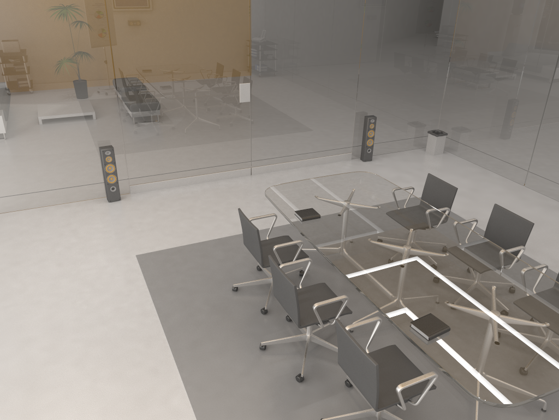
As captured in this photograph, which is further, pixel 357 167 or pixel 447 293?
pixel 357 167

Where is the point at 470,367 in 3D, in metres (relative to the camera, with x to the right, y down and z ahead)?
(1.07, 0.88, 2.70)

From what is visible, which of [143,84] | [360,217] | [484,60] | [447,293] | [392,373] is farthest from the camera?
[484,60]

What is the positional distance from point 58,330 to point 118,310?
1.60 ft

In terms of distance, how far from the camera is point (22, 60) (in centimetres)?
524

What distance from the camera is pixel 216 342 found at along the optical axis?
3.88 m

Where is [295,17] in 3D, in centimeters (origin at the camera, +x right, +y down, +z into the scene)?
(21, -251, 633)

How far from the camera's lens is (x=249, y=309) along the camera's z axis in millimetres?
4258

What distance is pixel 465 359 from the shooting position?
109 inches

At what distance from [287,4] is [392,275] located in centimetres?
418

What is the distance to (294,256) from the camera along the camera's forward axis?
4.14 meters

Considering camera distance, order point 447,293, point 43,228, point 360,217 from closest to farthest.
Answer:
point 447,293 → point 360,217 → point 43,228

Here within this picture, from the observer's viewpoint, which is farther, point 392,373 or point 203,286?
point 203,286

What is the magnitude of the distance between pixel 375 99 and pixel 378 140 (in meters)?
0.70

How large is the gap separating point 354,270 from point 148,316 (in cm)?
184

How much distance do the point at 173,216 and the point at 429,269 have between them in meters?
3.30

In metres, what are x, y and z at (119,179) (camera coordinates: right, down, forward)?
(-2.07, -0.39, 6.24)

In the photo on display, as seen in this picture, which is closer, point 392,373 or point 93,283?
point 392,373

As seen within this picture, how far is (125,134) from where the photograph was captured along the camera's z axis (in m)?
6.03

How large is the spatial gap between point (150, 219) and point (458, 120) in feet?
16.7

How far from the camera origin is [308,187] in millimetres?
4884

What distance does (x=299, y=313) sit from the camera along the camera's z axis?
3558 mm

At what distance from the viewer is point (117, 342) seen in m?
3.86
